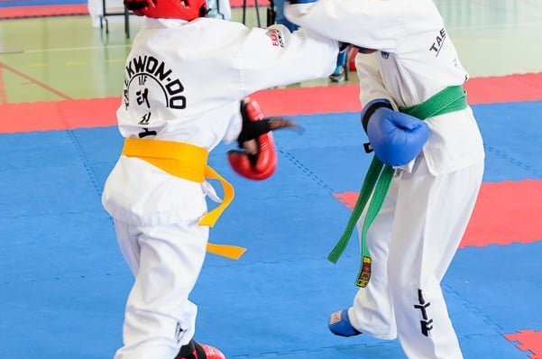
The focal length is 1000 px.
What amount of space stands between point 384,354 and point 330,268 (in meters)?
0.90

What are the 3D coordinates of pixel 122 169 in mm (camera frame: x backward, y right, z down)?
(-3054, -455, -32)

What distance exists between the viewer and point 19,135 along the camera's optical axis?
7009 millimetres

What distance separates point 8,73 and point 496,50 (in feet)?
15.3

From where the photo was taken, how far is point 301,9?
9.29 feet

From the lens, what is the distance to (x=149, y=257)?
9.82 feet

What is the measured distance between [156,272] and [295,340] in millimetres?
1035

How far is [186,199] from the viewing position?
2976 mm

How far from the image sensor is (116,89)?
334 inches

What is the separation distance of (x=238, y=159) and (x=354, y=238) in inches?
70.2

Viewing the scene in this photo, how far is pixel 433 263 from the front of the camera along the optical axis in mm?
3269

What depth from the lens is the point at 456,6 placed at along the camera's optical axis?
12.8 m

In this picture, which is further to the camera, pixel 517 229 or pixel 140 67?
pixel 517 229

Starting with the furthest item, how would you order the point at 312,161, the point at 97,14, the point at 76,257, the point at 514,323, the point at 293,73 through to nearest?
the point at 97,14, the point at 312,161, the point at 76,257, the point at 514,323, the point at 293,73

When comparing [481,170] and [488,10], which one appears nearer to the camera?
[481,170]

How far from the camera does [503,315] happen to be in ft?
13.2

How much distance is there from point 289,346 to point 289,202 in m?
1.78

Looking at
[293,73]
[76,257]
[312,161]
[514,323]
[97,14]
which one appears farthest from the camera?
[97,14]

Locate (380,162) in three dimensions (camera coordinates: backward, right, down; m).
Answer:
(-3.52, 0.38, -0.06)

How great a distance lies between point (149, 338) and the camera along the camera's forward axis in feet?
9.66

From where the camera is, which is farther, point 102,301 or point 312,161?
point 312,161

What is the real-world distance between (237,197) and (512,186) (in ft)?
5.08

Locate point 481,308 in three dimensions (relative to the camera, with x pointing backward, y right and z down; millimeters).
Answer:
(-4090, 845, 516)
